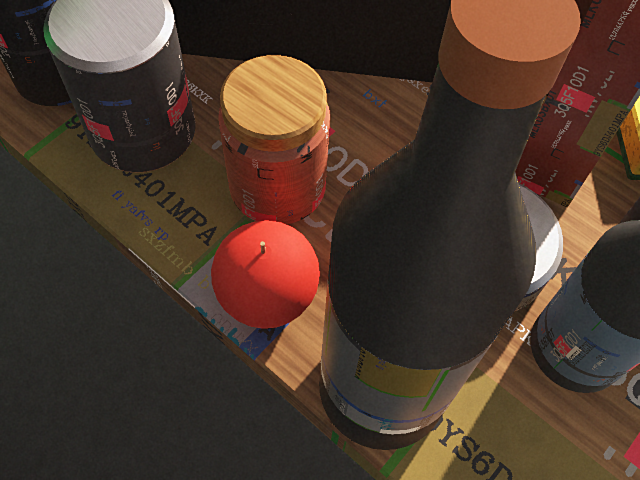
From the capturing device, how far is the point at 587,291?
363mm

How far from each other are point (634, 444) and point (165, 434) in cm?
92.1

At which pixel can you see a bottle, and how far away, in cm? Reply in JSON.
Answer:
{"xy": [440, 228], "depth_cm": 22.5}

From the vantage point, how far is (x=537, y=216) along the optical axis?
452mm

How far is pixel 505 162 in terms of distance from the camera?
201mm

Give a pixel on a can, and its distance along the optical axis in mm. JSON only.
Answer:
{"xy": [124, 79], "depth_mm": 413}

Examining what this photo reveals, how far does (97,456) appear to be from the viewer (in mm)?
1190

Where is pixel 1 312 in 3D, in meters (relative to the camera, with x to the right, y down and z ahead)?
(-0.565, 0.129, 1.301)

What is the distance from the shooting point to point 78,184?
1.624ft

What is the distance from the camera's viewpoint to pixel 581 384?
42.5cm

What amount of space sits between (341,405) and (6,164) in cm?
125.9

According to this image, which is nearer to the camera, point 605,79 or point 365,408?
point 365,408

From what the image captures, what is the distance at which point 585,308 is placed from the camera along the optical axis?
14.51 inches

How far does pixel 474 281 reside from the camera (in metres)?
0.239

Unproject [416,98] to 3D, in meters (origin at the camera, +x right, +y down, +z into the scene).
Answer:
(0.071, -0.104, 0.536)

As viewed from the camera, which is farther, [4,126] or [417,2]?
[4,126]

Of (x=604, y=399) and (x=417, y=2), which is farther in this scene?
(x=417, y=2)

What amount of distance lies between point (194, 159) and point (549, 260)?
0.801 ft

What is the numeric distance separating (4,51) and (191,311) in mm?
207
